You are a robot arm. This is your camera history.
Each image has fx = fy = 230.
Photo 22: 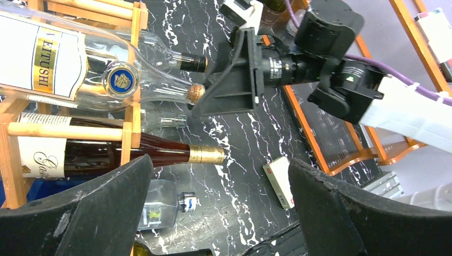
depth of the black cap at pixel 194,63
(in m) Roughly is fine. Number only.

0.38

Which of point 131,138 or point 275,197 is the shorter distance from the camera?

point 131,138

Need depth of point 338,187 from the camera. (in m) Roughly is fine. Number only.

0.09

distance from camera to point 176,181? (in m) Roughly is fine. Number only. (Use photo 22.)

0.48

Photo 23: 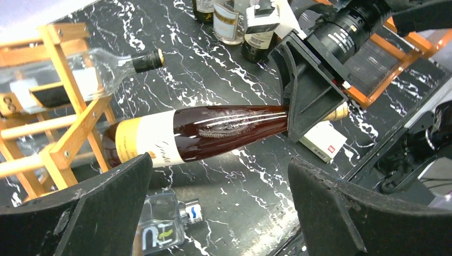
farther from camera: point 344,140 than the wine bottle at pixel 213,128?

Yes

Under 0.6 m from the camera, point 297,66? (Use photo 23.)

Yes

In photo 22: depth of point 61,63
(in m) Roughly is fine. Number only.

0.20

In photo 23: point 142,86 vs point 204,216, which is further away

point 142,86

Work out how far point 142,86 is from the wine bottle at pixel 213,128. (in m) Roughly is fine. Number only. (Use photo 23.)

0.29

